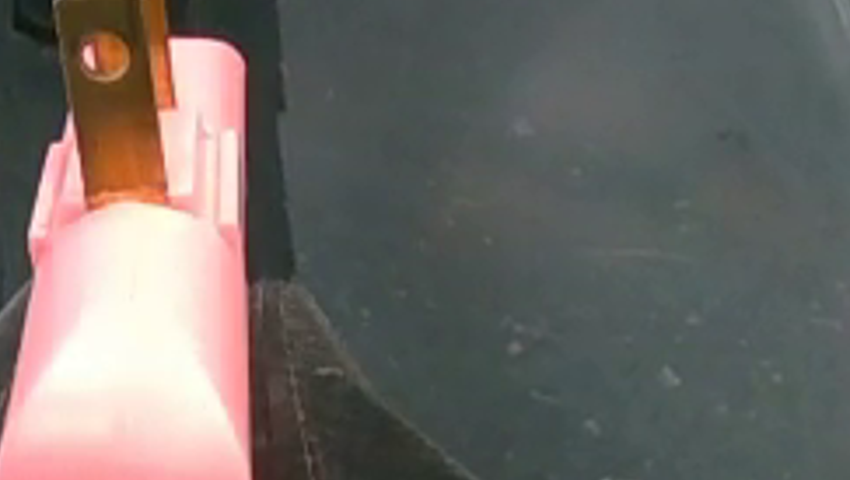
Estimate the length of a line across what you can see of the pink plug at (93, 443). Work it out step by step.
Actual size ≈ 1.6 cm
Edges: (1, 443), (246, 443)
Size in the image = 246 − 1 = 245 px
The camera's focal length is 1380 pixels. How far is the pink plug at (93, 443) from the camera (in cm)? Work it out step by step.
Depth = focal length × actual size / size in the image = 1380 × 1.6 / 245 = 9.0 cm
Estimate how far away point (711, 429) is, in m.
0.560
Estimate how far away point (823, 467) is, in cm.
57.4
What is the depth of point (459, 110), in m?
0.606
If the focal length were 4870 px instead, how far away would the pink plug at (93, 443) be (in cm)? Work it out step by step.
Depth = focal length × actual size / size in the image = 4870 × 1.6 / 245 = 31.8 cm
